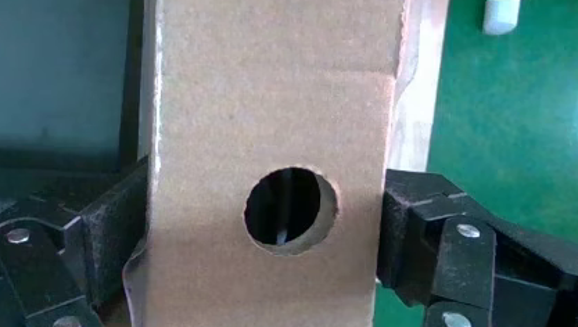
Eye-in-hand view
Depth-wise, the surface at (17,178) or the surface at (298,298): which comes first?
surface at (298,298)

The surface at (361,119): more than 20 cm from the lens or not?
Nope.

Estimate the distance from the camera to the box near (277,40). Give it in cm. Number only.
12.2

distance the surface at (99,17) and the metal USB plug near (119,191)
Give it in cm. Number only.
Not found.

